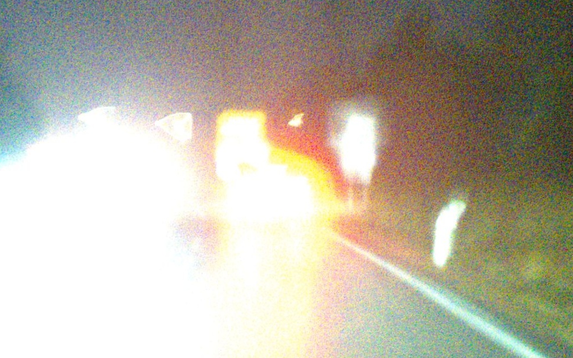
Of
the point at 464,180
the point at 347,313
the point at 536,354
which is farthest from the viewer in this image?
the point at 464,180

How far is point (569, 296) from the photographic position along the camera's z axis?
12703mm

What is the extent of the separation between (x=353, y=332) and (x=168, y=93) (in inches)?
2832

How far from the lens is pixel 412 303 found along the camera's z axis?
11.7 m

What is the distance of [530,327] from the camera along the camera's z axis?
31.9 ft

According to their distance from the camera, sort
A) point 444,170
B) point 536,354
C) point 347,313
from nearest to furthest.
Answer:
point 536,354, point 347,313, point 444,170

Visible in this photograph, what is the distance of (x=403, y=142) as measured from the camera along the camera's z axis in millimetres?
35843

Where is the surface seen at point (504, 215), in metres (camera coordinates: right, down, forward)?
(5.98, 0.95, 25.91)

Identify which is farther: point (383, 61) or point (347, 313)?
point (383, 61)

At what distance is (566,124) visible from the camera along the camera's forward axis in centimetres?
2444

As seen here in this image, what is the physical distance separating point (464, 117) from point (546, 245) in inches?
798

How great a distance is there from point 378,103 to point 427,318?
26.0 metres

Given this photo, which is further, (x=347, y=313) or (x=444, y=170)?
(x=444, y=170)

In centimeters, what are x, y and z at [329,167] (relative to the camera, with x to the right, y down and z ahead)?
(165, -41, 3610)

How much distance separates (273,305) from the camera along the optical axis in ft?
37.2

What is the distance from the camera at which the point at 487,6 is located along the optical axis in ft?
84.7

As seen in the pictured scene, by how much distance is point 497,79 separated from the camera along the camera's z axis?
27.5 m

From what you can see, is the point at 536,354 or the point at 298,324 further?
the point at 298,324

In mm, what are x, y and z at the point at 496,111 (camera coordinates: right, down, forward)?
(7080, -2171, 31752)

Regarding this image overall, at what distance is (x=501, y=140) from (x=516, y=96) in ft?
10.5

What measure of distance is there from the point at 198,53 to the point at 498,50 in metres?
55.1

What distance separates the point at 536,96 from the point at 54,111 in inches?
1875

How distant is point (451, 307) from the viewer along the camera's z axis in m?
11.4
